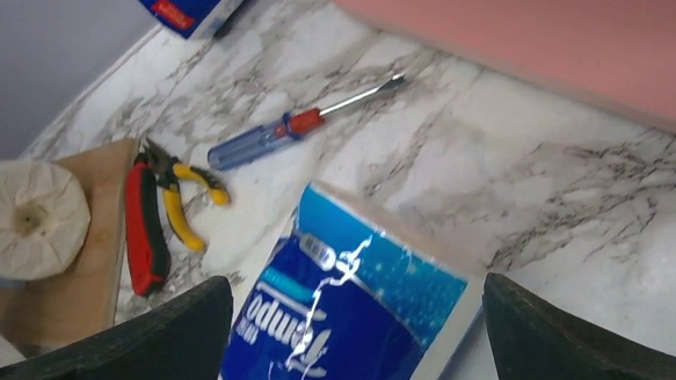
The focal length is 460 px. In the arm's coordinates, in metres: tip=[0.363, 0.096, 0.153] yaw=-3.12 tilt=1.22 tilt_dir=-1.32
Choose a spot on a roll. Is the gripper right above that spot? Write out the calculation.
Roll: pixel (44, 213)
Spot straight below the gripper: (424, 302)
Error right in the picture ≈ -0.426 m
Error up in the picture ≈ 0.121 m
Picture right, in the arm's axes = (cos(yaw), sin(yaw)) = (cos(-3.12), sin(-3.12)) = (-1.000, -0.022)
Picture up, in the arm's axes = (-sin(yaw), cos(yaw)) = (0.022, -1.000)
Move = error right × picture right + error up × picture up = -0.426 × (-1.000, -0.022) + 0.121 × (0.022, -1.000) = (0.429, -0.112) m
Target = tip + move = (0.363, 0.096) + (0.429, -0.112) = (0.792, -0.016) m
Length of the move = √(0.429² + (-0.112)²) = 0.443 m
Lined up (within 0.02 m)? 0.443 ≥ 0.02, so no
